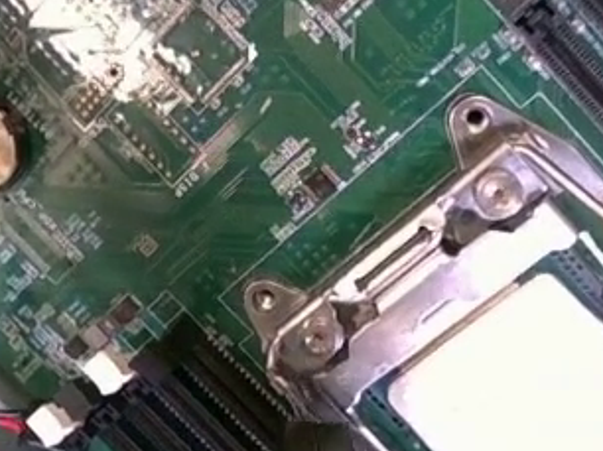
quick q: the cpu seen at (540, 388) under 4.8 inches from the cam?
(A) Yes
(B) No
B
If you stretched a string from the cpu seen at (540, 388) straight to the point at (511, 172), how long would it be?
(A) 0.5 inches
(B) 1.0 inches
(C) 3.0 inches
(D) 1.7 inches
D
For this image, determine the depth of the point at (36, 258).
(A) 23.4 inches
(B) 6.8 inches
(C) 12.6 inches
B
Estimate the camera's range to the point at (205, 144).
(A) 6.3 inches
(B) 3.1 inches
A
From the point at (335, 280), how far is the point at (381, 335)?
0.6 inches
